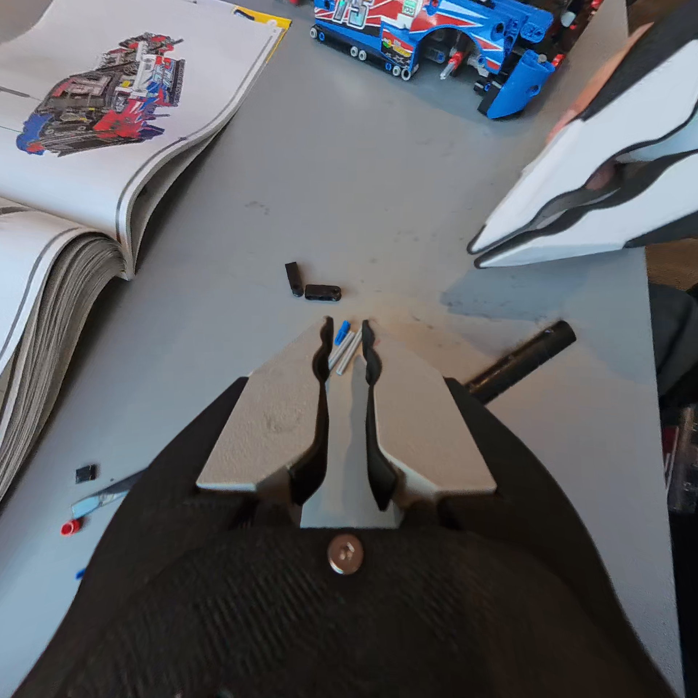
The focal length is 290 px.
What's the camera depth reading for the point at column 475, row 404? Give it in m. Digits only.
0.08

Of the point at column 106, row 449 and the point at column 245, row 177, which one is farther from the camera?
point at column 245, row 177

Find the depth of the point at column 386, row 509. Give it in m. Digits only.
0.16

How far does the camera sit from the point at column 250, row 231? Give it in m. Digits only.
0.20

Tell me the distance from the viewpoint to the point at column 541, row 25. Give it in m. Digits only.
0.19

